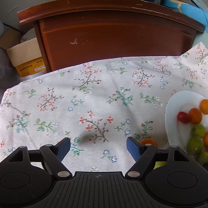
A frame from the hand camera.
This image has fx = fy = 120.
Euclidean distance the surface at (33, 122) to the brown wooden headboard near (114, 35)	0.24 metres
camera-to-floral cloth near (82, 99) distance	0.22 metres
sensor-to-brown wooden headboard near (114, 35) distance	0.23 metres
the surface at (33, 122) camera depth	0.19 metres
